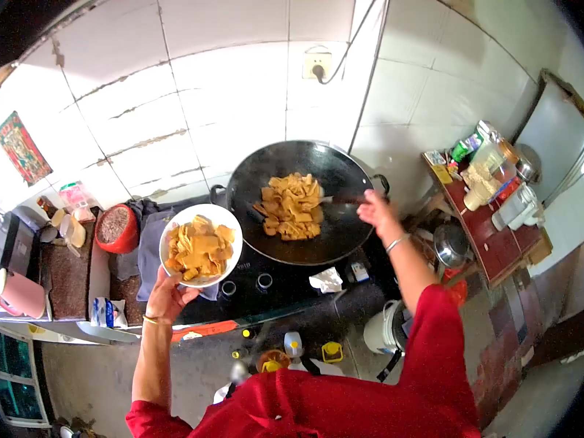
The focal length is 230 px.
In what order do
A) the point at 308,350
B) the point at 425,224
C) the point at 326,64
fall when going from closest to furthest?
the point at 326,64 → the point at 308,350 → the point at 425,224

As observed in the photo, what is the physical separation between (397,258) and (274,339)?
97.8 centimetres

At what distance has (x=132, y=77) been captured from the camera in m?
0.40

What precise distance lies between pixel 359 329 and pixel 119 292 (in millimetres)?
1226

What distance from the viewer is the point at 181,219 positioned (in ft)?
1.56

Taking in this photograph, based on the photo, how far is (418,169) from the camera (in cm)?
111.9

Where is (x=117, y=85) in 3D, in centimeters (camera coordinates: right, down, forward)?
(-46.5, -36.1, 39.3)

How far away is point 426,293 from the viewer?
322 millimetres

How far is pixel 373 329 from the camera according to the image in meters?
1.15

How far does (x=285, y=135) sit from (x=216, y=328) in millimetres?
1028

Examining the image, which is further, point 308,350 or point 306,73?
point 308,350

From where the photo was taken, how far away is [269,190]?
0.72 meters

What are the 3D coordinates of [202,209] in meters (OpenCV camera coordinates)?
(-0.205, -0.021, 0.495)

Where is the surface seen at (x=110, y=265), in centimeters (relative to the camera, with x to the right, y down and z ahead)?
(-74.5, 19.6, 70.4)

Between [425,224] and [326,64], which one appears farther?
[425,224]

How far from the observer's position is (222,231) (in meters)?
0.47

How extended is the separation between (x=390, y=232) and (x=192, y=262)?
1.337ft

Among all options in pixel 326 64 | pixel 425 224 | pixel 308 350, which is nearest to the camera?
pixel 326 64

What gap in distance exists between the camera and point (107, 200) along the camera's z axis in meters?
0.74

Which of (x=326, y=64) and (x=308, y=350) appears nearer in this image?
(x=326, y=64)

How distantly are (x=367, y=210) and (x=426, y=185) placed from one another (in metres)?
0.93

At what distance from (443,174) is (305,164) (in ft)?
2.08

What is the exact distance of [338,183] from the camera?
72.4cm
